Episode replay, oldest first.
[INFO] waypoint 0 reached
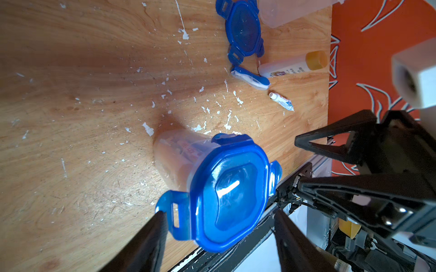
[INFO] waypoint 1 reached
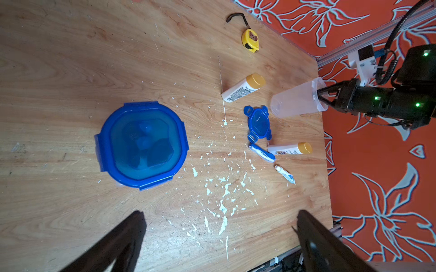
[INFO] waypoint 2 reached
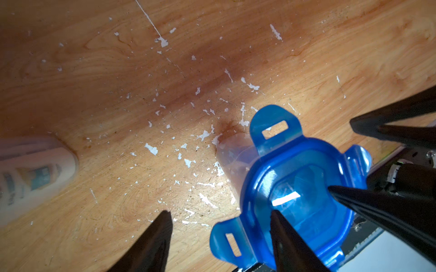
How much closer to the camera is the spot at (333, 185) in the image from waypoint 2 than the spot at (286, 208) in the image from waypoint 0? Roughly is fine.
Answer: 366 millimetres.
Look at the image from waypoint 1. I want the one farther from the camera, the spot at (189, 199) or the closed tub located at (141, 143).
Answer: The spot at (189, 199).
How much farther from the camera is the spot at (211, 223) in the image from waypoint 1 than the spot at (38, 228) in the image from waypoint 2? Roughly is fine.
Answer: 149 millimetres.
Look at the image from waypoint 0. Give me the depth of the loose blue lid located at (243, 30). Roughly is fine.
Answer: 282 millimetres.
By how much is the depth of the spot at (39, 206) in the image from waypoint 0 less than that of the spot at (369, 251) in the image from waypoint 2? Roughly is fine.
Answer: 155 millimetres.
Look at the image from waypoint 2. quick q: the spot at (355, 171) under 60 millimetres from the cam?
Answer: No.
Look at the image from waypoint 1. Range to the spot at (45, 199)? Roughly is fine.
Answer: 213 millimetres.
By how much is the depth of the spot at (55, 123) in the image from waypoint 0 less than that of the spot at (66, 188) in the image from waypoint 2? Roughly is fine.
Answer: 40 millimetres.
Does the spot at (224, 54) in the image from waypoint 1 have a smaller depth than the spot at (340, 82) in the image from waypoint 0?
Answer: Yes.
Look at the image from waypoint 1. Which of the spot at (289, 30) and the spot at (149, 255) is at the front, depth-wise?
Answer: The spot at (149, 255).
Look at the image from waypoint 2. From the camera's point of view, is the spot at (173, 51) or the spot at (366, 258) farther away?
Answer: The spot at (366, 258).
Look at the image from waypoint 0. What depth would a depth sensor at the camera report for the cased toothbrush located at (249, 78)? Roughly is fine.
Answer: 298 millimetres.
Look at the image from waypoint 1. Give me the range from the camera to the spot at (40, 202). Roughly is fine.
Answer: 210 millimetres.
